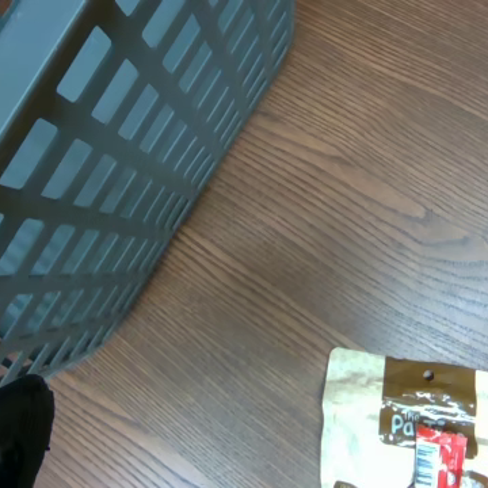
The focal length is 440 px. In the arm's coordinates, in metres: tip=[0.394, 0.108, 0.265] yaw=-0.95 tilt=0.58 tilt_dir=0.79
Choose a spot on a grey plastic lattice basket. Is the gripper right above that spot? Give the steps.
Grey plastic lattice basket: pixel (75, 122)
Going straight down, the gripper lands at: (314, 322)
Error right in the picture: about -0.081 m
Error up in the picture: about 0.085 m
Picture right, in the arm's axes = (cos(yaw), sin(yaw)) = (cos(-0.95), sin(-0.95)) = (0.582, -0.813)
Picture up, in the arm's axes = (-sin(yaw), cos(yaw)) = (0.813, 0.582)
Move = error right * picture right + error up * picture up = -0.081 * (0.582, -0.813) + 0.085 * (0.813, 0.582) = (0.022, 0.115) m
Target = tip + move = (0.394, 0.108) + (0.022, 0.115) = (0.416, 0.223) m
Length of the move = sqrt(0.022^2 + 0.115^2) = 0.117 m
Lined up (within 0.02 m)? 0.117 >= 0.02, so no
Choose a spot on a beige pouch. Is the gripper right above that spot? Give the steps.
Beige pouch: pixel (388, 395)
Going straight down, the gripper lands at: (314, 322)
Error right in the picture: about 0.057 m
Error up in the picture: about -0.054 m
Picture right, in the arm's axes = (cos(yaw), sin(yaw)) = (cos(-0.95), sin(-0.95)) = (0.582, -0.813)
Picture up, in the arm's axes = (-sin(yaw), cos(yaw)) = (0.813, 0.582)
Move = error right * picture right + error up * picture up = 0.057 * (0.582, -0.813) + (-0.054) * (0.813, 0.582) = (-0.011, -0.078) m
Target = tip + move = (0.394, 0.108) + (-0.011, -0.078) = (0.383, 0.030) m
Length of the move = sqrt((-0.011)^2 + (-0.078)^2) = 0.079 m
Lined up (within 0.02 m)? 0.079 >= 0.02, so no
